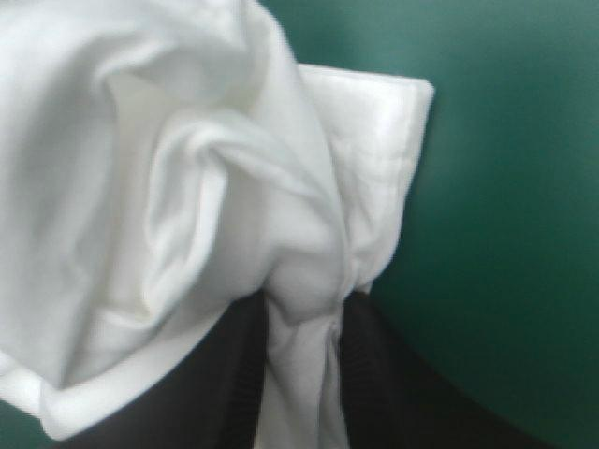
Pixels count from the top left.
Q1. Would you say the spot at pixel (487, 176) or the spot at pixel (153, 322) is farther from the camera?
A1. the spot at pixel (153, 322)

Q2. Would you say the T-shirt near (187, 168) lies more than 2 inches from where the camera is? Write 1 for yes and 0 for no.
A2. 1

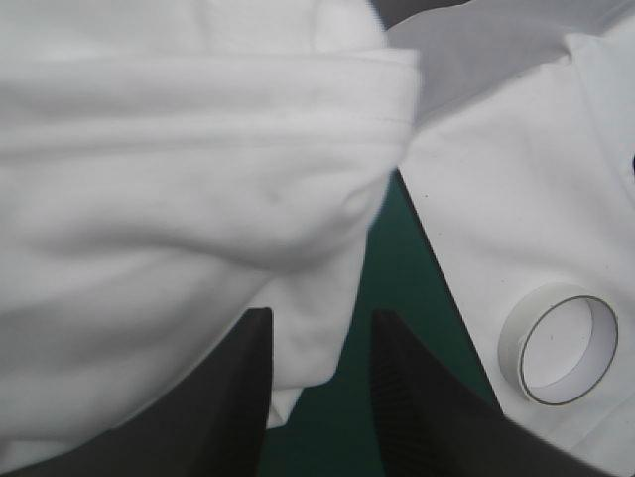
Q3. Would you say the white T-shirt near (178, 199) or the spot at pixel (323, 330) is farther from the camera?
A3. the spot at pixel (323, 330)

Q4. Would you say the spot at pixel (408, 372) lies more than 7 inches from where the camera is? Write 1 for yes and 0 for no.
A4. 0

